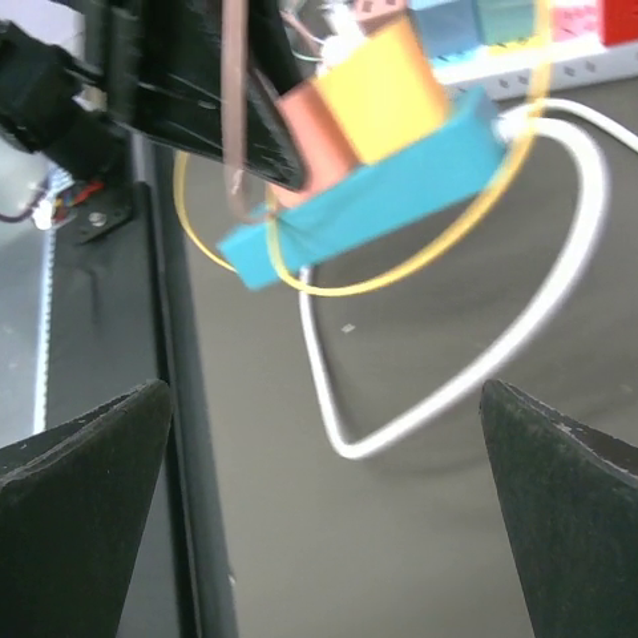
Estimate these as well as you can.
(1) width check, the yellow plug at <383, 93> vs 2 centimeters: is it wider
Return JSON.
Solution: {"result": true}
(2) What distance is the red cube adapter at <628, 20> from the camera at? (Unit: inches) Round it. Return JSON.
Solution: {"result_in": 12}
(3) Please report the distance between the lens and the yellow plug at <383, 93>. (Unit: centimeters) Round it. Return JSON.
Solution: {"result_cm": 20}
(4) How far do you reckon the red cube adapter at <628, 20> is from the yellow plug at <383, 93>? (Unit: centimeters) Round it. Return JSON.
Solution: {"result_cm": 20}
